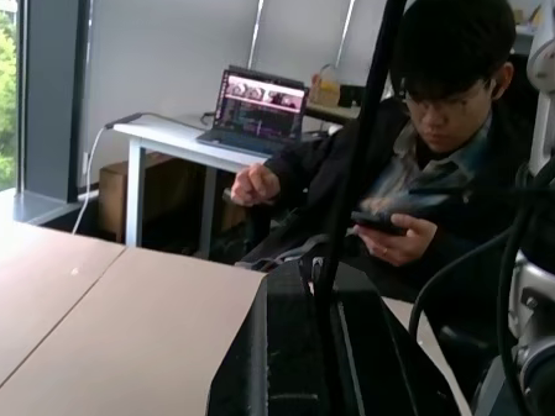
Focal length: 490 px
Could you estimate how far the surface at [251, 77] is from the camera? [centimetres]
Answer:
158.6 centimetres
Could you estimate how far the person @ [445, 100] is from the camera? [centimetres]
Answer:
86.3 centimetres
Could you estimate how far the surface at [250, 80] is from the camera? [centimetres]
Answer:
158.5 centimetres
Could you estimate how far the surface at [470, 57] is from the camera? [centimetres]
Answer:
83.2 centimetres
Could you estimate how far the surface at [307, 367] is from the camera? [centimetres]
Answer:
6.3 centimetres
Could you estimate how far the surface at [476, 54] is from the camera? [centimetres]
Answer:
83.3 centimetres
